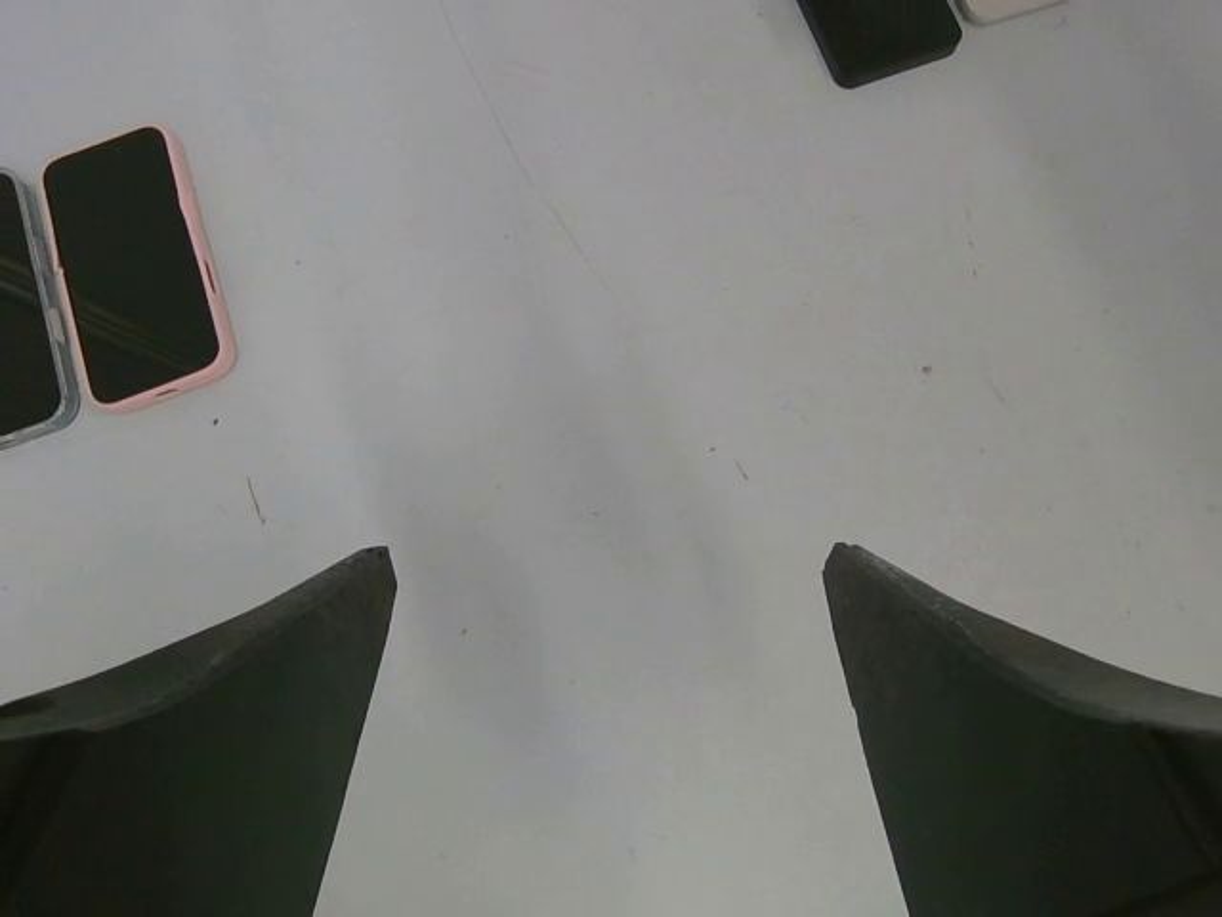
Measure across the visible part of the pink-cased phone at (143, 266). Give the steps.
Physical span ~ 8.3 cm
Endpoints: (58, 289), (211, 249)
Span in pixels = sqrt((211 - 58)**2 + (289 - 249)**2) = 158 px
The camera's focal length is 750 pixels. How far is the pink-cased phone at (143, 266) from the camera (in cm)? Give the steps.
Distance = focal length * physical span / span in pixels = 750 * 8.3 / 158 = 39.4 cm
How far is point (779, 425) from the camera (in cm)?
36.4
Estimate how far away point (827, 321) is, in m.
0.37
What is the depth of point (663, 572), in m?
0.35
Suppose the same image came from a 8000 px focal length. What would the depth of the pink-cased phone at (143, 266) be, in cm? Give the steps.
Distance = focal length * physical span / span in pixels = 8000 * 8.3 / 158 = 420.3 cm
